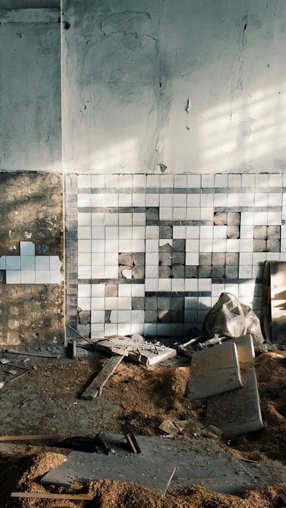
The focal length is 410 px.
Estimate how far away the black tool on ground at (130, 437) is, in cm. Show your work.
Edges: (124, 423), (137, 454)
Real size ≈ 23.1 cm
Size in pixels = √((137 − 124)² + (454 − 423)²) = 34 px
Distance = focal length × real size / size in pixels = 410 × 23.1 / 34 = 278.6 cm
